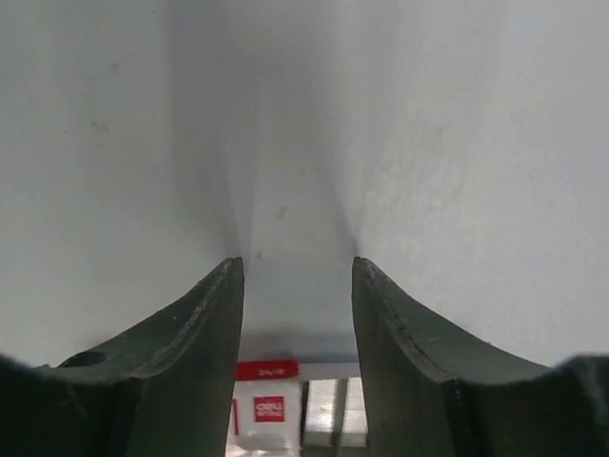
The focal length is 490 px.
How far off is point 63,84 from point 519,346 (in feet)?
0.538

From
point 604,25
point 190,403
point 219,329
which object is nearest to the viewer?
point 190,403

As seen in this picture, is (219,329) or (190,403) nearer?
(190,403)

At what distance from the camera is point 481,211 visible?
15.0cm

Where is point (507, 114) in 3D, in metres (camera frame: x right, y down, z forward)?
(0.058, -0.033, 0.140)

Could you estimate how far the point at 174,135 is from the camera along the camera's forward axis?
0.135 metres

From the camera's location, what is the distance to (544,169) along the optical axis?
146mm

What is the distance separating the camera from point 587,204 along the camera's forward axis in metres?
0.151

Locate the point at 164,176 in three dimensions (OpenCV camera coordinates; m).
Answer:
(-0.040, -0.015, 0.139)

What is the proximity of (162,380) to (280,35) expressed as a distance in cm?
9.6

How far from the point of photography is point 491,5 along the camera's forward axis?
0.129m

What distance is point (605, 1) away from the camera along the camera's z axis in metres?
0.131

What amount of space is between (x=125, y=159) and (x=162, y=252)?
0.030 m

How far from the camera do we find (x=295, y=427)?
0.563ft

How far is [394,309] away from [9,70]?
0.380 ft

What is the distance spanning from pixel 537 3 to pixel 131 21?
0.356 ft

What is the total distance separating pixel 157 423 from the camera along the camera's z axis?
0.063 metres

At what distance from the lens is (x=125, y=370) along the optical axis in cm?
6.9

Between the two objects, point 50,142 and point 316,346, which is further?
point 316,346

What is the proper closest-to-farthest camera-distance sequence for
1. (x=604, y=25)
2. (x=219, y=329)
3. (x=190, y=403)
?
(x=190, y=403)
(x=219, y=329)
(x=604, y=25)

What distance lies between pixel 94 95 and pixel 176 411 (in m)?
0.094

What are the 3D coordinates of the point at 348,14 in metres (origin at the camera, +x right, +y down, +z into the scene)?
(0.012, -0.057, 0.127)
